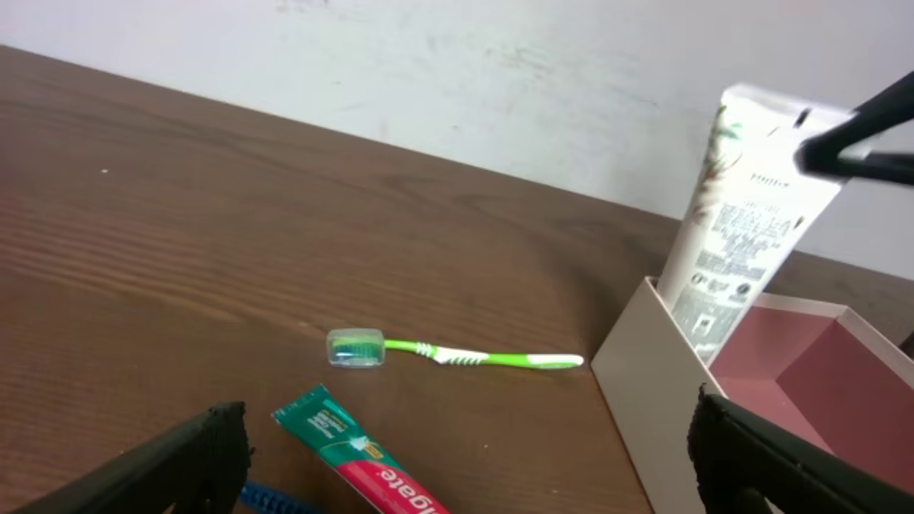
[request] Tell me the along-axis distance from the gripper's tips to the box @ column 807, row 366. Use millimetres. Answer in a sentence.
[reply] Only counting the approach direction, the box @ column 807, row 366 is forward of the fingertip plane by 231 millimetres.
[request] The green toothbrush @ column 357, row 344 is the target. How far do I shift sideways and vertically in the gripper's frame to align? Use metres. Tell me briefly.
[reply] Move the gripper 0.068 metres left and 0.114 metres down.
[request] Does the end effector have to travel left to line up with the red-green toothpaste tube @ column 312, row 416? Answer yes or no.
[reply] Yes.
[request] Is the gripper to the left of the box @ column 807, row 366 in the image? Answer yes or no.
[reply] Yes.
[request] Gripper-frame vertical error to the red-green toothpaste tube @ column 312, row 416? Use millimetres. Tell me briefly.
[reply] The gripper should go 120 millimetres down.
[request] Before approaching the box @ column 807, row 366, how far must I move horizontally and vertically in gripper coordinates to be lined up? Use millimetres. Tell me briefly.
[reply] Shift 286 millimetres right and 174 millimetres down.
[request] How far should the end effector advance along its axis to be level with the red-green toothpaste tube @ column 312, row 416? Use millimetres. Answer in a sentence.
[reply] In the gripper's forward direction, the gap from the tips to the red-green toothpaste tube @ column 312, row 416 measures 122 millimetres.
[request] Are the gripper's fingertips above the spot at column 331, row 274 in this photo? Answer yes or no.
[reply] No.
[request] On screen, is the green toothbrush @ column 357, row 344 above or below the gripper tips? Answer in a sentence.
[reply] The green toothbrush @ column 357, row 344 appears above the gripper tips in the picture.
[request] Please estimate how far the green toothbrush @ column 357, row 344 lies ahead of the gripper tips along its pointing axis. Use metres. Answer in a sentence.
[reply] The fingertips would draw level with the green toothbrush @ column 357, row 344 after a forward move of 0.179 metres.
